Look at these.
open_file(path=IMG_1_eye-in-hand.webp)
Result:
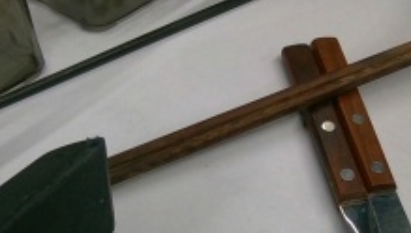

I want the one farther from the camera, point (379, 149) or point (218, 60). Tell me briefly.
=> That's point (218, 60).
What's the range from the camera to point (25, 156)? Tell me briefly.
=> It's about 7.0 inches away.
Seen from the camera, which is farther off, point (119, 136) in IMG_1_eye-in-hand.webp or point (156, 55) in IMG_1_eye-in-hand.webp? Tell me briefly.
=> Point (156, 55) in IMG_1_eye-in-hand.webp is further away.
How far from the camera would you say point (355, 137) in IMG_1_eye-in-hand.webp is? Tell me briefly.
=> Approximately 6.8 inches.
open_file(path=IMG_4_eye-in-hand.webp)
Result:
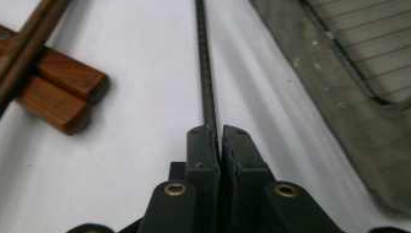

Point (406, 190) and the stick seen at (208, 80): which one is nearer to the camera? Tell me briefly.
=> The nearer one is point (406, 190).
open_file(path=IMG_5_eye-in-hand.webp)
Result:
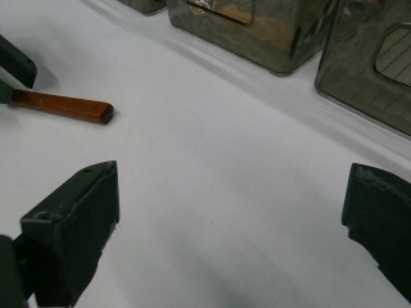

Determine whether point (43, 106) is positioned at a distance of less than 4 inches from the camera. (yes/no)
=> no
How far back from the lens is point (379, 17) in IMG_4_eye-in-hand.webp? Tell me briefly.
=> Close to 6.1 inches.
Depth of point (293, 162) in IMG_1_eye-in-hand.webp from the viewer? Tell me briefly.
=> It's roughly 7.0 inches from the lens.
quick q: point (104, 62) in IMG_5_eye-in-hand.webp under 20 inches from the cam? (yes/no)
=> yes
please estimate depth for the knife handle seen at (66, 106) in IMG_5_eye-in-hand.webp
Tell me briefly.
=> The depth is 8.3 inches.
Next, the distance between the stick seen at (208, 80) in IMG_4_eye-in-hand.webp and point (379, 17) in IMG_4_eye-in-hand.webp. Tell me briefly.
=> Around 4.1 inches, point to point.
